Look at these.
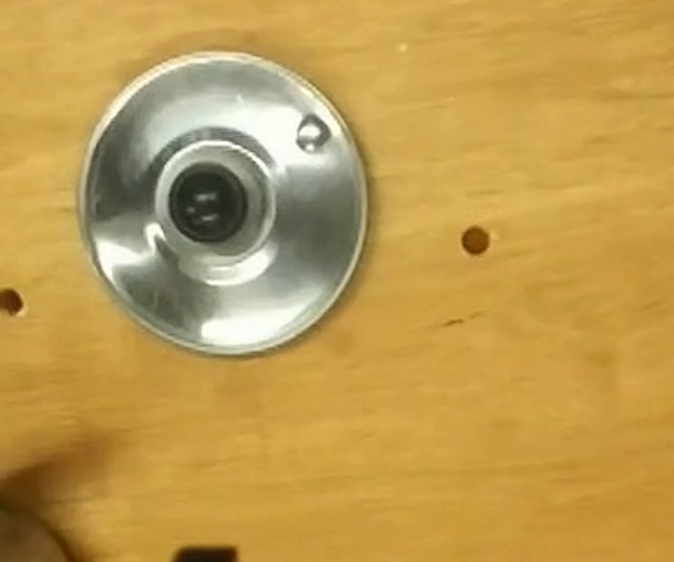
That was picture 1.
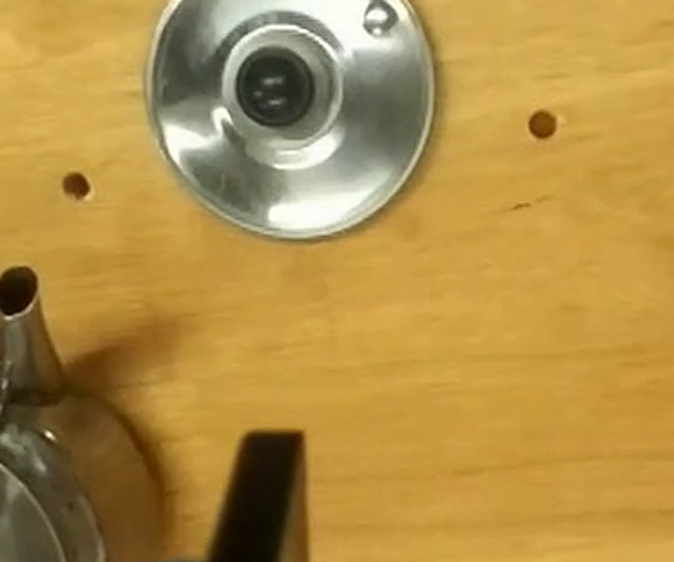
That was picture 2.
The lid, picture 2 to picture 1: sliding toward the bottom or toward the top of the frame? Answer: toward the bottom
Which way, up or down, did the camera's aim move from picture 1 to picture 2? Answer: down
